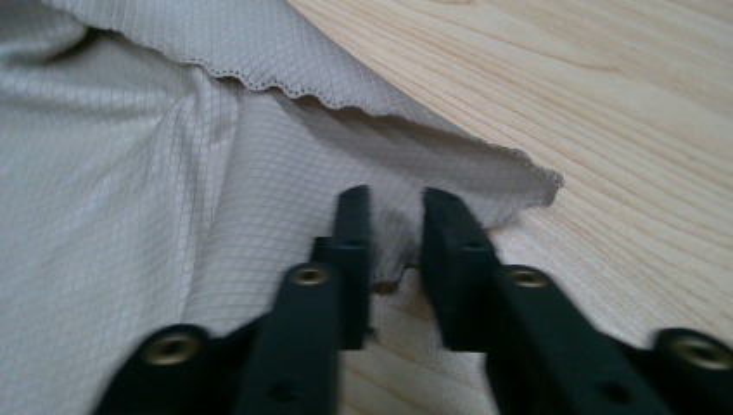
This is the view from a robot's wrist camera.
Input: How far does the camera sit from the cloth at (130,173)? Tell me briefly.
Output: That's 103 millimeters.
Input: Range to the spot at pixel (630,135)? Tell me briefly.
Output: Looks like 134 millimeters.
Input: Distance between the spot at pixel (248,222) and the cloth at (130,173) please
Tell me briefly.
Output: Best guess: 39 millimeters.
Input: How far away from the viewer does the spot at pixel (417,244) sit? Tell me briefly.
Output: Close to 95 millimeters.
